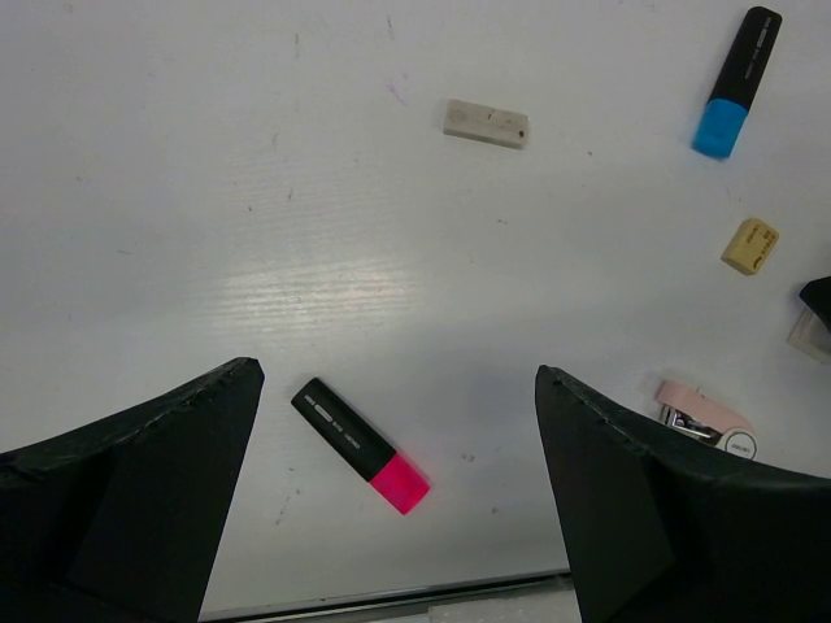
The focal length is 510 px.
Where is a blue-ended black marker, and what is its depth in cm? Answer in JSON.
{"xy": [736, 85], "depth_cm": 33.6}
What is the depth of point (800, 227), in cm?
35.1
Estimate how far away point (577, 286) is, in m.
0.345
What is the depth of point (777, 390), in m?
0.349
